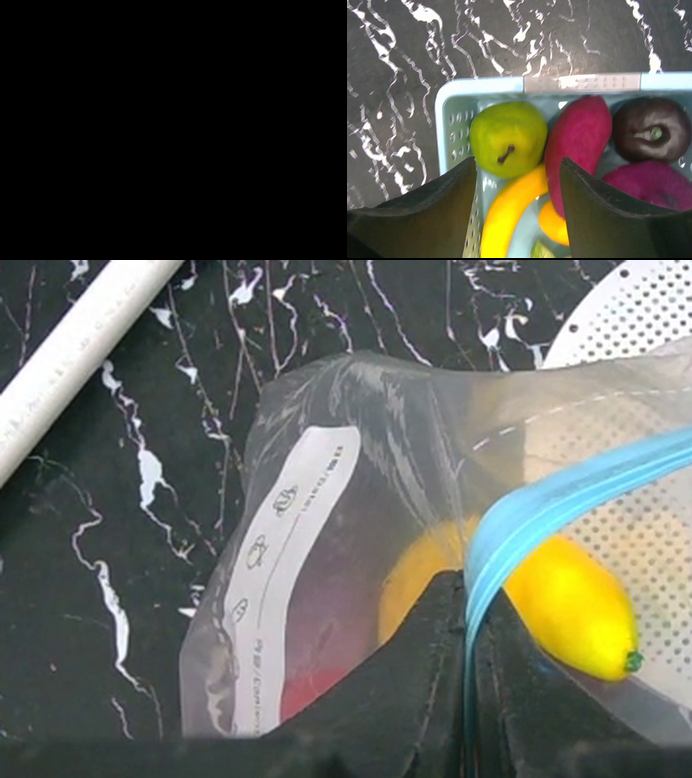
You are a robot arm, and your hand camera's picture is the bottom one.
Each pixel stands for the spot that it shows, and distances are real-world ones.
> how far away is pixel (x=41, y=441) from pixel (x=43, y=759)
~16.6 in
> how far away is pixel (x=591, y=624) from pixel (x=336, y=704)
~6.4 in
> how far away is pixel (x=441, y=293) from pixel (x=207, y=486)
~5.6 in
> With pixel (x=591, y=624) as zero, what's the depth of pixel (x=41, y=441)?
By about 7.9 in.
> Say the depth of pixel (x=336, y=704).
It's roughly 3.5 in from the lens.
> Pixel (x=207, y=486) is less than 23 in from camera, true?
yep
